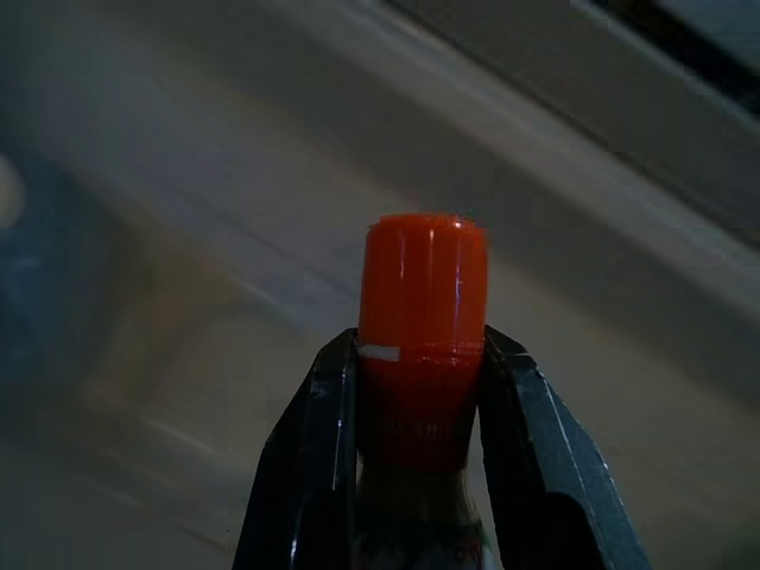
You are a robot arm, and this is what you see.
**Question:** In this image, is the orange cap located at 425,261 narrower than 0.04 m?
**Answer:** yes

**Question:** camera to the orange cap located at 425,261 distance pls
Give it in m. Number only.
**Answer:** 0.089

